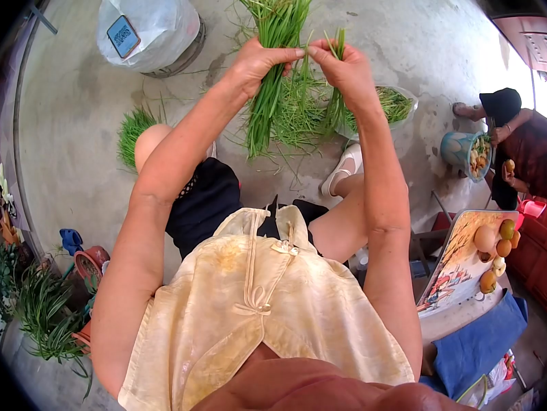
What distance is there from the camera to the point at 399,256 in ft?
0.90

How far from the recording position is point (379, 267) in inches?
10.77

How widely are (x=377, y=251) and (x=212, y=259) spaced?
0.25 m

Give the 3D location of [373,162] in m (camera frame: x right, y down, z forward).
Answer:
(0.154, -0.067, 0.294)

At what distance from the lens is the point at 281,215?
1.871ft

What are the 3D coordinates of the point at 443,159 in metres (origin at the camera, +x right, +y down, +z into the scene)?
(0.881, -0.237, 0.809)

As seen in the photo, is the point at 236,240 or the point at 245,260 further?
the point at 236,240

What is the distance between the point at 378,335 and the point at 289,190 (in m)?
0.71

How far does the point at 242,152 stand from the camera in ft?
2.57

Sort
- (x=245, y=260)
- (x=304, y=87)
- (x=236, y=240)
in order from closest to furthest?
(x=245, y=260)
(x=236, y=240)
(x=304, y=87)

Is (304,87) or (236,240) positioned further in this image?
(304,87)

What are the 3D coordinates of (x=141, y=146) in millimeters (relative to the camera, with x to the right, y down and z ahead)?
(-234, -102, 306)

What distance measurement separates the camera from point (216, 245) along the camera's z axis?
27.4 cm

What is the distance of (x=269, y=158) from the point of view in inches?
31.86

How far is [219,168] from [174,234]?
0.690 ft

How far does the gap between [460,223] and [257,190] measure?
2.320 feet

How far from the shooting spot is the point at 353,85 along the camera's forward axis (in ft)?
0.76

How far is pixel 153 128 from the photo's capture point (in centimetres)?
31.0

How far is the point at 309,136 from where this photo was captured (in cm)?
77.7

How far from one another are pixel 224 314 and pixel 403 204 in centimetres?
31.0

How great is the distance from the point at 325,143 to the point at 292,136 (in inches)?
5.34

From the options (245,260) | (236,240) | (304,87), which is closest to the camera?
(245,260)
